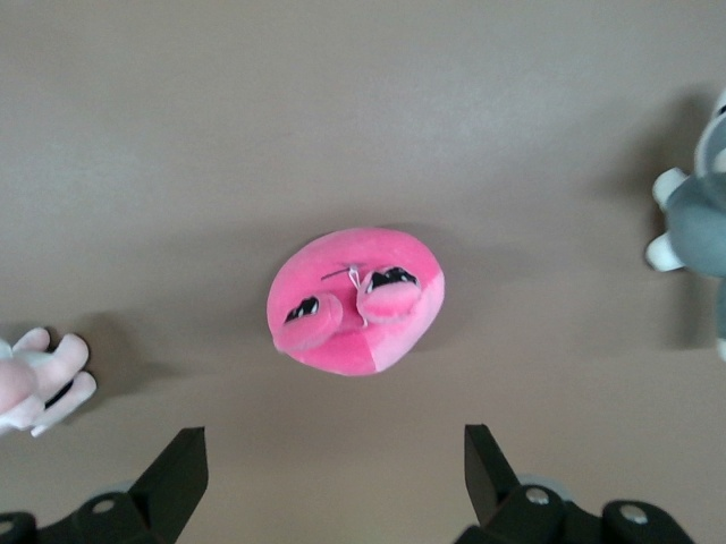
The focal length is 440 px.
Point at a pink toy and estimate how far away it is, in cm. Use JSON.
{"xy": [356, 297], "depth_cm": 37.2}
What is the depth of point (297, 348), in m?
0.349
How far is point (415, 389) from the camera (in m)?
0.559
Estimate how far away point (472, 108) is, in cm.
47.4
